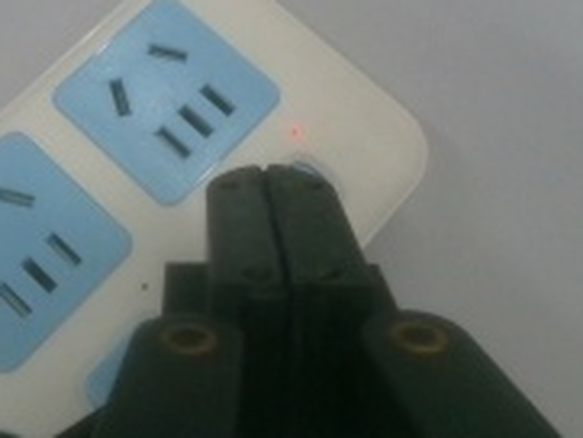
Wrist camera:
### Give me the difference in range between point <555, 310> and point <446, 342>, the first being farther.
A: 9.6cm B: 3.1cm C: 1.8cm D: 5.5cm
A

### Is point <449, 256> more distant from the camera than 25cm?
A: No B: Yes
A

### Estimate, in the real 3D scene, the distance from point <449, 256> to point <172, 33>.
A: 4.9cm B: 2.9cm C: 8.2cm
C

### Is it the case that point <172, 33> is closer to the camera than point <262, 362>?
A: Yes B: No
B

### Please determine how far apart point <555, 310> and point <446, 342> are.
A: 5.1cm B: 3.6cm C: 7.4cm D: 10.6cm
D

